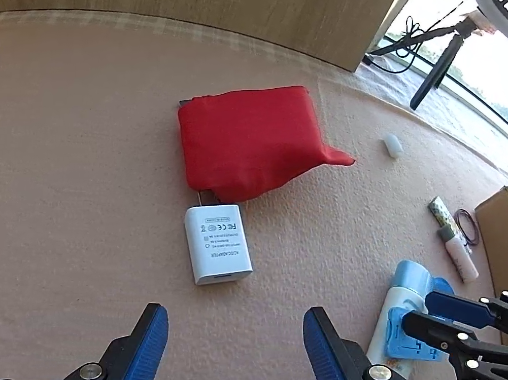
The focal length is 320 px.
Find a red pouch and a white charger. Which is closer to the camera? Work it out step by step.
Red pouch: pixel (255, 142), depth ~ 22.6 cm
White charger: pixel (216, 245), depth ~ 20.4 cm
Compare the depths: 20.4 < 22.6
Answer: white charger
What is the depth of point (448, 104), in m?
0.494
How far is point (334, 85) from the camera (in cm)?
36.7
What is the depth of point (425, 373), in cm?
22.5
